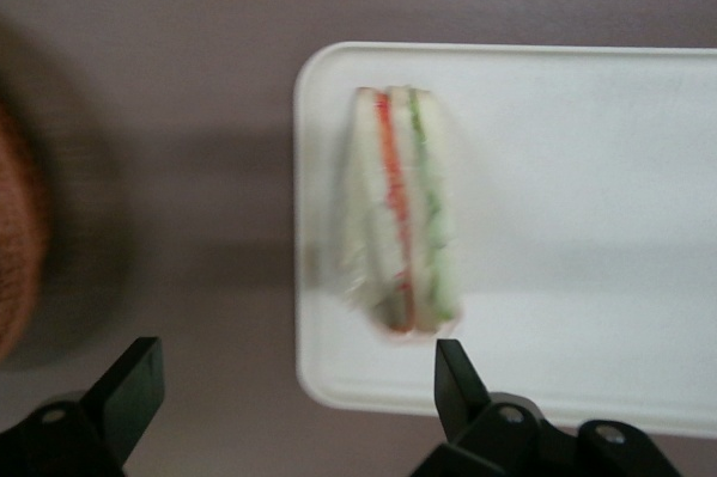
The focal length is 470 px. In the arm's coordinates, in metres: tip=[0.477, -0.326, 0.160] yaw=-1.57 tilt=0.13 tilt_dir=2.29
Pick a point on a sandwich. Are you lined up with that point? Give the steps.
Sandwich: pixel (400, 220)
Going straight down, the gripper lands at: (341, 212)
Error right in the image ≈ 0.037 m
Error up in the image ≈ 0.016 m
Image right, in the arm's axes = (cos(yaw), sin(yaw)) = (cos(-1.57), sin(-1.57)) = (0.001, -1.000)
Image up, in the arm's axes = (-sin(yaw), cos(yaw)) = (1.000, 0.001)
Move = error right · image right + error up · image up = 0.037 · (0.001, -1.000) + 0.016 · (1.000, 0.001) = (0.016, -0.037) m
New position = tip + move = (0.477, -0.326) + (0.016, -0.037) = (0.493, -0.363) m
Length of the move = √(0.016² + (-0.037)²) = 0.040 m
Lined up (within 0.02 m)? 0.040 ≥ 0.02, so no
